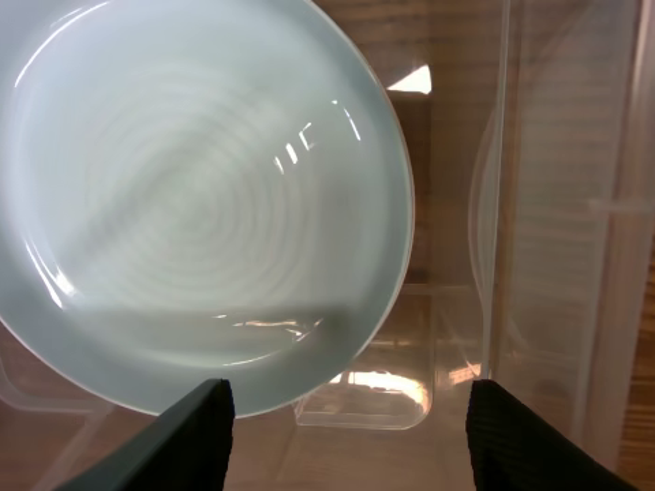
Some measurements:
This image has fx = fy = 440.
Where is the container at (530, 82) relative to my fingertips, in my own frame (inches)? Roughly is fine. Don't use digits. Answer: right: three inches, up: two inches, forward: five inches
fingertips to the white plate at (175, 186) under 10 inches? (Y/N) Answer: Y
